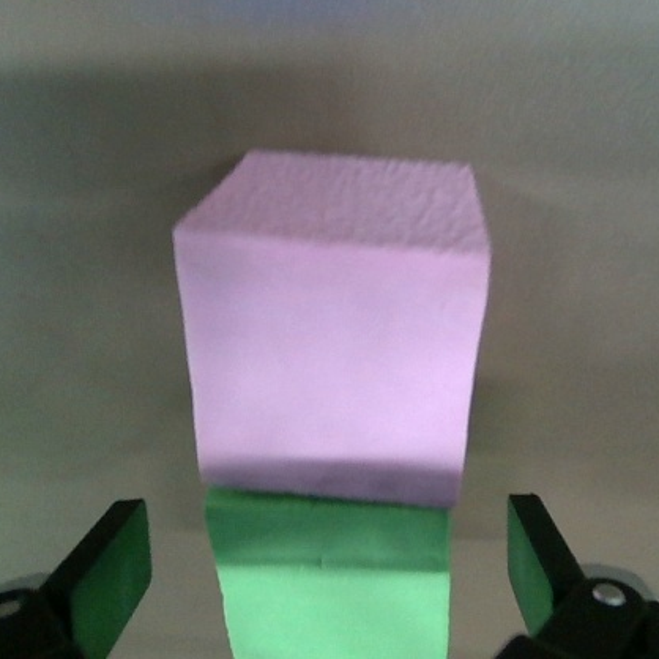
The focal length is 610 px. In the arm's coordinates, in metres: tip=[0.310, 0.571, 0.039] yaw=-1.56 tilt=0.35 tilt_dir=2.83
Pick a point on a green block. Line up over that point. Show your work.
Green block: pixel (330, 582)
Going straight down, the gripper lands at: (331, 505)
Error right in the image ≈ 0.003 m
Error up in the image ≈ -0.003 m
Image right, in the arm's axes = (cos(yaw), sin(yaw)) = (cos(-1.56), sin(-1.56)) = (0.011, -1.000)
Image up, in the arm's axes = (-sin(yaw), cos(yaw)) = (1.000, 0.011)
Move = error right · image right + error up · image up = 0.003 · (0.011, -1.000) + (-0.003) · (1.000, 0.011) = (-0.003, -0.003) m
Target = tip + move = (0.310, 0.571) + (-0.003, -0.003) = (0.307, 0.568) m
Distance to move = √((-0.003)² + (-0.003)²) = 0.004 m
Lined up before the move (within 0.02 m)? 0.004 < 0.02, so yes
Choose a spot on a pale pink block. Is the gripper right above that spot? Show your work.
Pale pink block: pixel (330, 328)
Going straight down, the gripper lands at: (331, 505)
Error right in the image ≈ 0.005 m
Error up in the image ≈ 0.063 m
Image right, in the arm's axes = (cos(yaw), sin(yaw)) = (cos(-1.56), sin(-1.56)) = (0.011, -1.000)
Image up, in the arm's axes = (-sin(yaw), cos(yaw)) = (1.000, 0.011)
Move = error right · image right + error up · image up = 0.005 · (0.011, -1.000) + 0.063 · (1.000, 0.011) = (0.063, -0.004) m
Target = tip + move = (0.310, 0.571) + (0.063, -0.004) = (0.373, 0.567) m
Distance to move = √(0.063² + (-0.004)²) = 0.063 m
Lined up (within 0.02 m)? 0.063 ≥ 0.02, so no
